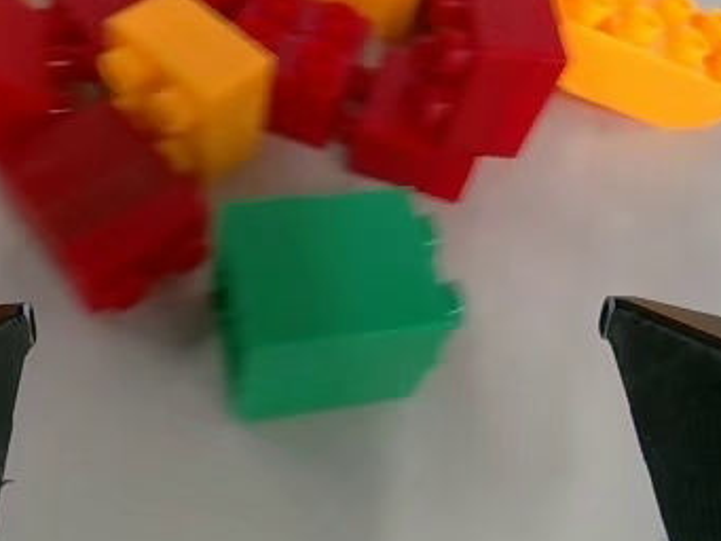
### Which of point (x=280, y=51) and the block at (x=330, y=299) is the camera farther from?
Point (x=280, y=51).

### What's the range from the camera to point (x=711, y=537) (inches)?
3.3 inches.

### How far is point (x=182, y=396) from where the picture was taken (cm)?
15.8 centimetres.

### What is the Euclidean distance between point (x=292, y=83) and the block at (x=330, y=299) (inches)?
2.5 inches.

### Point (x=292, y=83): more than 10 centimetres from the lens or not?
Yes.

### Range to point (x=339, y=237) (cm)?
15.1 centimetres.

